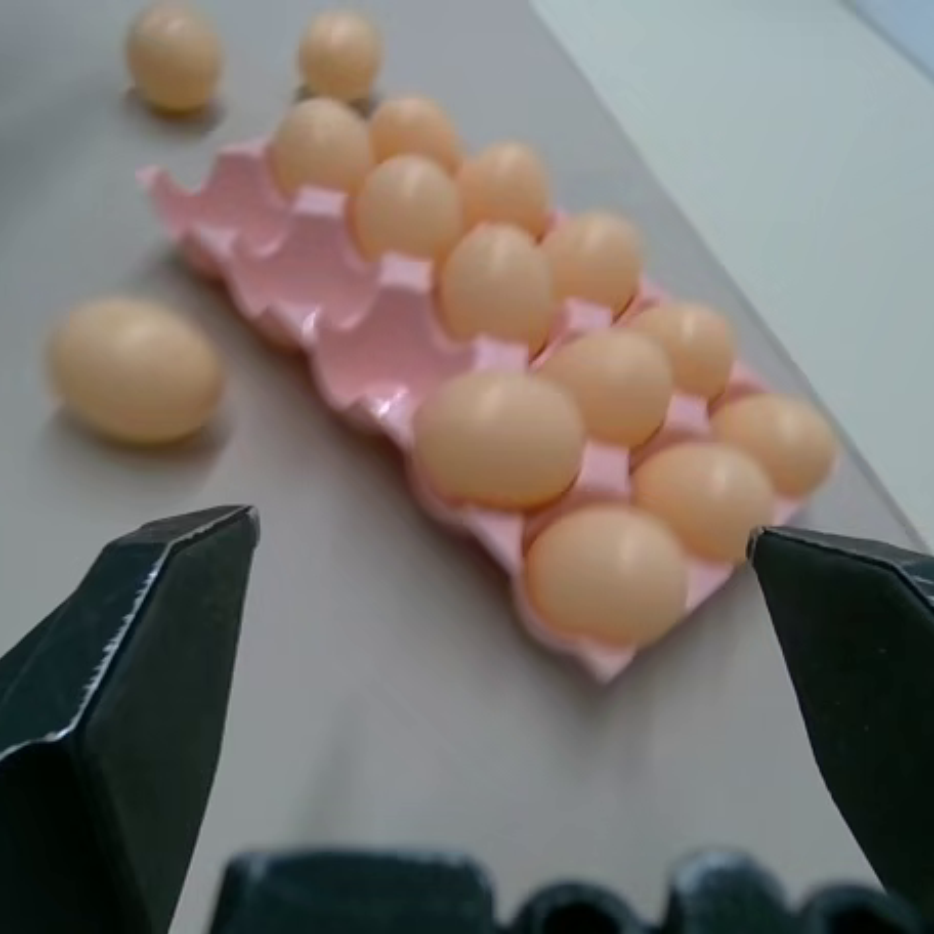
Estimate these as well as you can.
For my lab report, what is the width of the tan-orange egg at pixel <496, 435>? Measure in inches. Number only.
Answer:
1.8
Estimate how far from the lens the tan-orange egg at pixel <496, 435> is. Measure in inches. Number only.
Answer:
8.4
